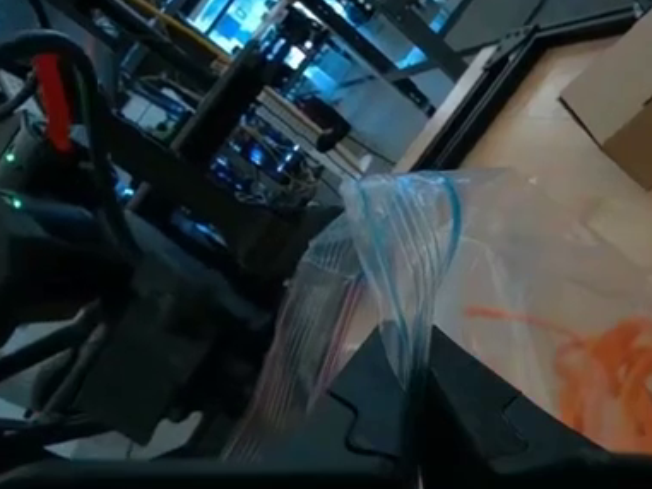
- Along the viewing direction, how far away is pixel (515, 82)? A rough figure will do.
- 63 centimeters.
- Estimate how far from the lens pixel (572, 2) is. A rough figure will do.
- 245 centimeters.
- please estimate depth for pixel (397, 110)
A rough figure will do.
- 315 centimeters.
- Find the distance between pixel (387, 397) and the camera. A rough figure will do.
- 7 centimeters.
- Find the depth of pixel (382, 436). A rough figure will do.
- 6 centimeters.
